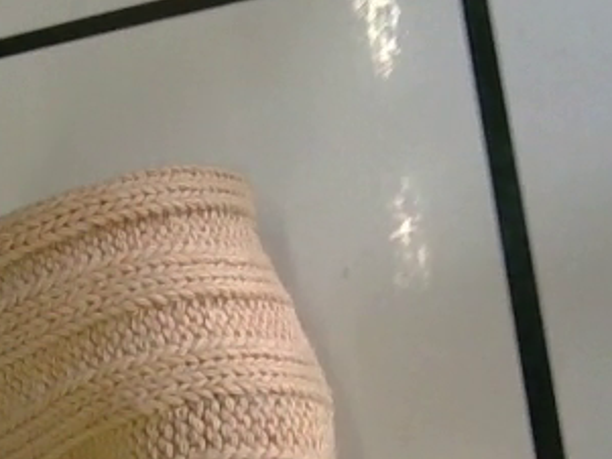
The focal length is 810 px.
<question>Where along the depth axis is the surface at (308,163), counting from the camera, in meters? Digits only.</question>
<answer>0.125</answer>
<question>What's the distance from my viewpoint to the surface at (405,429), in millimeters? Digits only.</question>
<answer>116</answer>
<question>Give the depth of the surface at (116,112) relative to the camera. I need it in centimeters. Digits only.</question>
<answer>13.2</answer>
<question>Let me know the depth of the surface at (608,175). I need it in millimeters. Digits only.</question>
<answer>118</answer>
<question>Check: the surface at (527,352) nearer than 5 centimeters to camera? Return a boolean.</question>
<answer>false</answer>
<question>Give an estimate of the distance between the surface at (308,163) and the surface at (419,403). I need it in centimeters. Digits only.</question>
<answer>3.9</answer>
